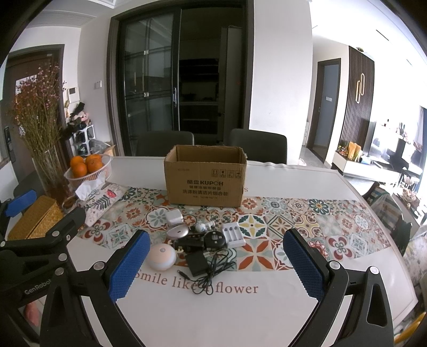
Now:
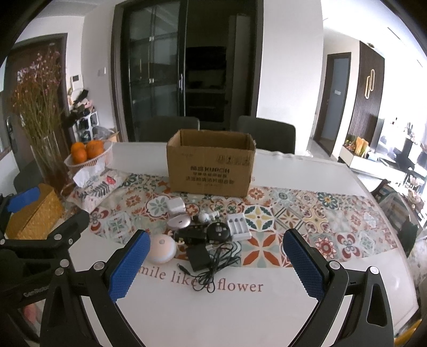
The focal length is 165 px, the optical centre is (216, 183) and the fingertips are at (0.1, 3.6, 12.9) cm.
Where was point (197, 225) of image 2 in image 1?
[194, 234]
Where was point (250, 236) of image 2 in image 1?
[244, 243]
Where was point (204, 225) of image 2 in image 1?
[201, 234]
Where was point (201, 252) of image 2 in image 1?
[200, 258]
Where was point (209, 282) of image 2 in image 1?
[208, 286]
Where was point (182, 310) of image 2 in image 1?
[183, 312]
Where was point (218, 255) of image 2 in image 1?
[215, 261]
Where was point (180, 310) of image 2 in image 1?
[181, 312]
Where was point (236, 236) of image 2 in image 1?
[231, 243]
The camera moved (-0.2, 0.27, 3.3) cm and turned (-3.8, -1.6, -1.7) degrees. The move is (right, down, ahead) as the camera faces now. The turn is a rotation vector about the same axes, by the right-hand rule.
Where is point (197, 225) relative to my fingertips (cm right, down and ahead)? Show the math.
In image 1: (194, 234)
Lens distortion: small
With the camera's turn undone = (194, 234) rotated by (3.8, 1.6, 1.7) degrees = (198, 221)
Parallax in y = 221 − 225 = -4 px, too small to triangulate
Estimated depth ≈ 38.3 cm
Right of the camera ≈ -4.5 cm
Down from the camera ≈ 10.0 cm
From the fingertips = (right, down, depth) − fingertips = (-4.5, 10.0, 38.3) − (0.1, 3.6, 12.9) = (-4.6, 6.4, 25.4) cm
Would the fingertips close on that exact spot? no
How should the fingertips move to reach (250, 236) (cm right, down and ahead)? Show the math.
In image 1: (244, 243)
Lens distortion: small
With the camera's turn undone = (244, 243) rotated by (3.8, 1.6, 1.7) degrees = (246, 232)
Parallax in x = 246 − 250 = -4 px, too small to triangulate
Estimated depth ≈ 36.3 cm
Right of the camera ≈ 8.0 cm
Down from the camera ≈ 12.2 cm
From the fingertips = (right, down, depth) − fingertips = (8.0, 12.2, 36.3) − (0.1, 3.6, 12.9) = (7.9, 8.6, 23.4) cm
Would the fingertips close on that exact spot? no
